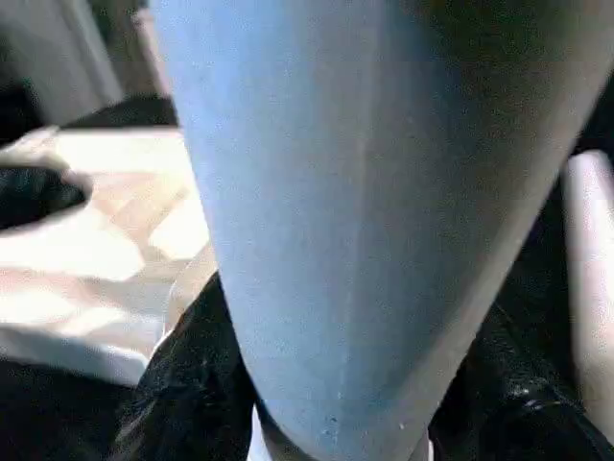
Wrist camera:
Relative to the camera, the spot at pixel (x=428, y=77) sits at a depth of 3.4 centimetres.
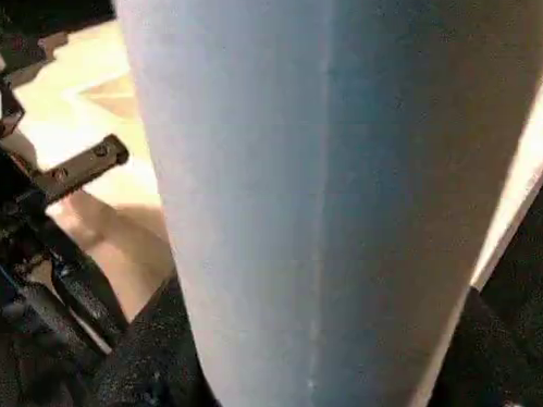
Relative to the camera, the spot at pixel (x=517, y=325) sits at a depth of 21.8 centimetres.
